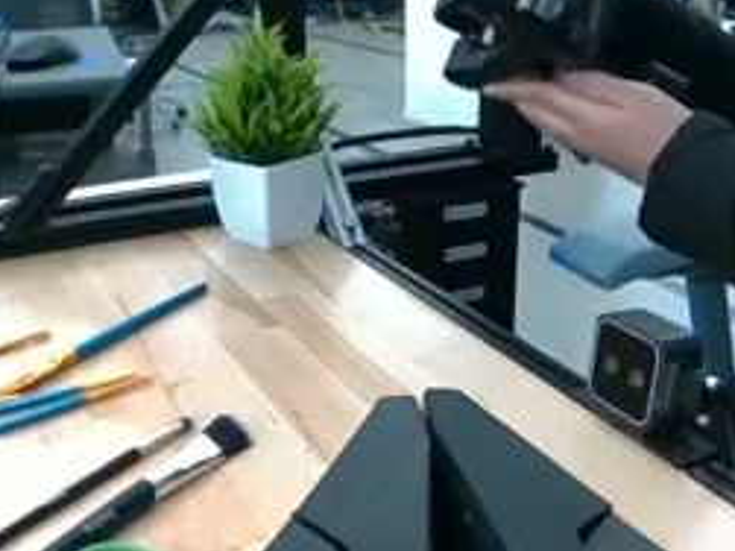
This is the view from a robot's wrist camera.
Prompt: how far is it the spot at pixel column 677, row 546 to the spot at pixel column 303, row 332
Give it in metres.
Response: 0.270 metres

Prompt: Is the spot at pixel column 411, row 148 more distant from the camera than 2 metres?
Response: No

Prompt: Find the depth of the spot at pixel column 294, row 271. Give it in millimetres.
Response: 684 millimetres

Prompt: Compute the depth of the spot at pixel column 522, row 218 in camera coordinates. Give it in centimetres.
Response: 102.0 centimetres

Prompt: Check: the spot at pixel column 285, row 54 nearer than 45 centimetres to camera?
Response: No

